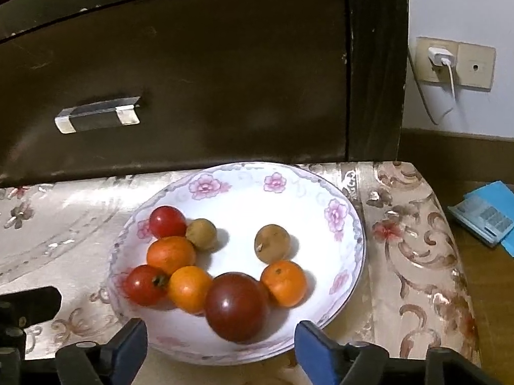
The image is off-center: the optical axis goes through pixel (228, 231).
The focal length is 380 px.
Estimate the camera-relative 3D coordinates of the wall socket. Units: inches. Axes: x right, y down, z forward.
(18.9, -13.3, 21.2)
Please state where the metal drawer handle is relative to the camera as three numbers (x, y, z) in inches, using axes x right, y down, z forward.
(-4.1, -4.3, 12.4)
